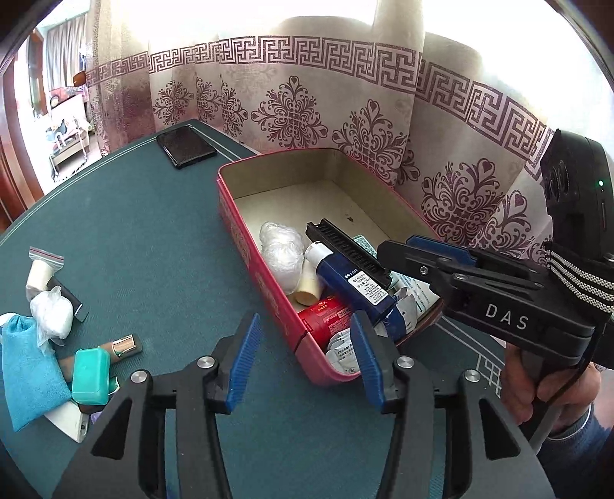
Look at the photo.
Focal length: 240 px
<question>how far away is the gold-capped tube at (125, 344) from the camera in this shot
Measure in centimetres.</question>
<answer>14.9 centimetres</answer>
<question>Would the spot at pixel (489, 177) be farther from the viewpoint than the black phone at (186, 146)?</question>
<answer>No</answer>
<question>Between the black folding comb at (349, 251) and the dark blue KOSE tube at (361, 288), which is nearer the lens?</question>
<answer>The dark blue KOSE tube</answer>
<question>Camera distance of the spot at pixel (354, 180) (centimetres)?</question>
<answer>30.7 centimetres</answer>
<question>distance camera the red can at (326, 315)
Measure in centimetres.</question>
<answer>18.1 centimetres</answer>
<question>how far away is the spot at pixel (442, 344) from the camera in this shot
Measure in centimetres.</question>
<answer>20.5 centimetres</answer>
<question>Give me the depth of the curtain at (384, 127). Measure in centimetres.</question>
<answer>21.8 centimetres</answer>
<question>Given the spot at pixel (360, 70) and the spot at pixel (170, 171), return the one farther from the camera.</question>
<answer>The spot at pixel (170, 171)</answer>
